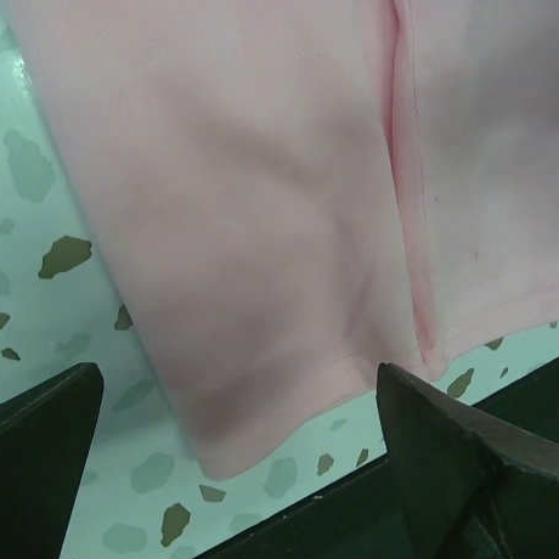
* **the cloth located at [229, 133] forward offset from the jaw tips along the gripper's pointing direction:** 7.2 cm
* **lateral correction for the cloth located at [229, 133]:** 0.3 cm left
